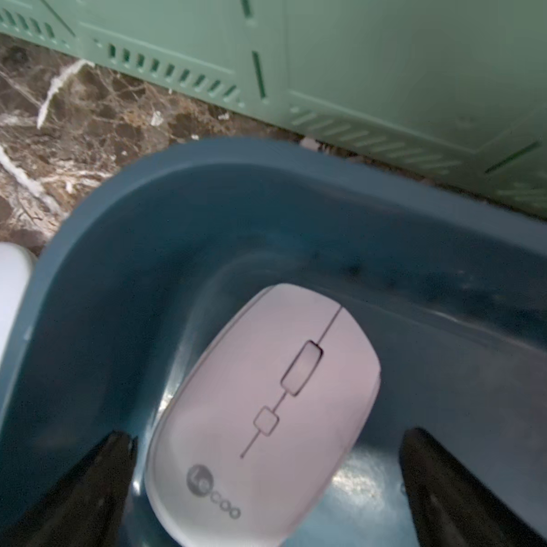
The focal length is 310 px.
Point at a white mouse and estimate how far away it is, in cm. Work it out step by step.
Pixel: (267, 413)
Edge pixels: (188, 376), (333, 473)
Size in the image = √((333 − 188)² + (473 − 376)²) = 174 px
Real size ≈ 5.6 cm
Depth = focal length × real size / size in the image = 310 × 5.6 / 174 = 10.0 cm
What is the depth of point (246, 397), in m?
0.102
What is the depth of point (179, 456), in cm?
9.9
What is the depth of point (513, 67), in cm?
6.2
